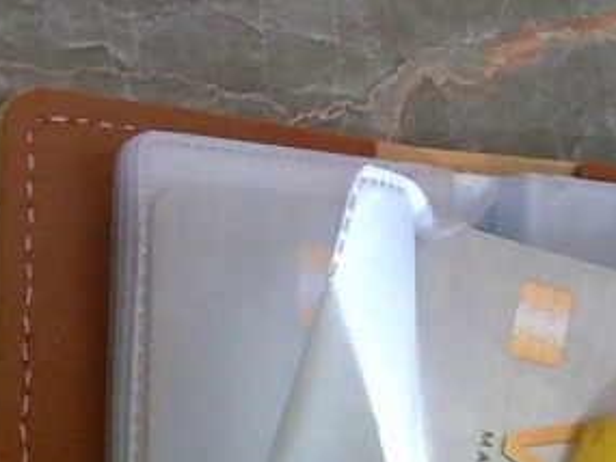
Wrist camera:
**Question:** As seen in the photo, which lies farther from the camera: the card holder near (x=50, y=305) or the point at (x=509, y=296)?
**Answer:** the point at (x=509, y=296)

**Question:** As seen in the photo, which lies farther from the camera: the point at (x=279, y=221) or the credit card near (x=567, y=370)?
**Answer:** the credit card near (x=567, y=370)

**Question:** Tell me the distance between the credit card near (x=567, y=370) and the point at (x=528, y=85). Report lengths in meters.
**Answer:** approximately 0.063 meters

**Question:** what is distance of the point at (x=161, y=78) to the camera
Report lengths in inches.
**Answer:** approximately 4.3 inches

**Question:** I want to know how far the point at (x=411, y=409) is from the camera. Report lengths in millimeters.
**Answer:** approximately 112 millimeters

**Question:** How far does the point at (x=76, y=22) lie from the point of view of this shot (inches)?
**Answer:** approximately 4.0 inches

